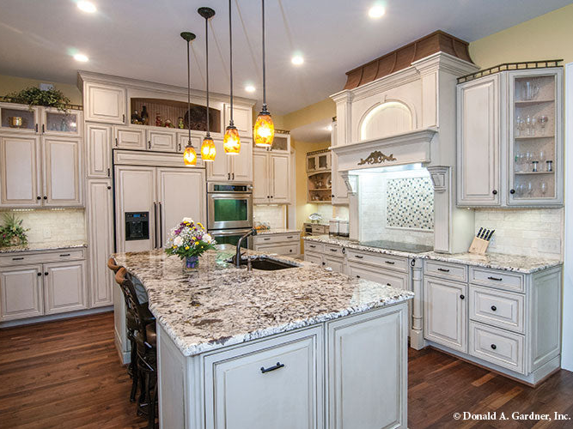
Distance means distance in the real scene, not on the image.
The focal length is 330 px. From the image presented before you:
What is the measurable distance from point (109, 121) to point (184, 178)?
3.93 feet

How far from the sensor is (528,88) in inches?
116

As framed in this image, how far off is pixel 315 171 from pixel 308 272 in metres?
4.72

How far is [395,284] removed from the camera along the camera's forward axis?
11.3 feet

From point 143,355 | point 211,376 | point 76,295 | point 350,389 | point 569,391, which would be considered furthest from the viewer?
point 76,295

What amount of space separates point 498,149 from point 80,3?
12.4ft

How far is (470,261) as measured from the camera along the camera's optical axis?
2898mm

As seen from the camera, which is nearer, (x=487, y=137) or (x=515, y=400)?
(x=515, y=400)

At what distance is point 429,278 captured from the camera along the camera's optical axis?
3224 mm

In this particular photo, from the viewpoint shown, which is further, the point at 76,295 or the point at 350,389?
the point at 76,295

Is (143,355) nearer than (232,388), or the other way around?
(232,388)

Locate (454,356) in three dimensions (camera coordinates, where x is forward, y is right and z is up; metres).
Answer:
(3.12, 1.59, -1.34)

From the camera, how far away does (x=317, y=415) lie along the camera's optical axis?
5.21 feet

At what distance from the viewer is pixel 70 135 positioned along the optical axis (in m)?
4.38

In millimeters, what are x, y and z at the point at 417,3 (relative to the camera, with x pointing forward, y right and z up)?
(2729, 1078, 1747)

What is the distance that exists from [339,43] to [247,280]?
2.64 metres

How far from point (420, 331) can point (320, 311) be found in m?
2.17

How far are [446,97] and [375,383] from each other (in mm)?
2692

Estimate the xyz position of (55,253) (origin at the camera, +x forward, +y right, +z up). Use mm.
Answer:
(4188, -2920, -495)

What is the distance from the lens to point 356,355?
67.8 inches

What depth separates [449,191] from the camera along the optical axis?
129 inches

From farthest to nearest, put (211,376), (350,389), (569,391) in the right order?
(569,391) → (350,389) → (211,376)

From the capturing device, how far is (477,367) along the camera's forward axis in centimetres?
291
